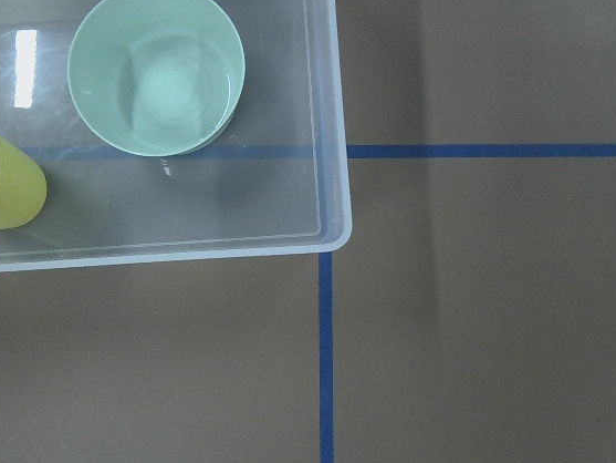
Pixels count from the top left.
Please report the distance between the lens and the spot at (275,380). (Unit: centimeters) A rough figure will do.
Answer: 38 centimeters
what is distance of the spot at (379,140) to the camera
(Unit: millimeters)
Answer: 396 millimeters
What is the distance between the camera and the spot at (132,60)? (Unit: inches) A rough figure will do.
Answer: 16 inches
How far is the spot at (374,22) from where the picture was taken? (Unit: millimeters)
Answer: 403 millimeters
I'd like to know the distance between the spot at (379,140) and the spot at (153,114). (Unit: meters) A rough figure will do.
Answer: 0.17 meters
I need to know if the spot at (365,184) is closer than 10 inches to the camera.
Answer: Nope
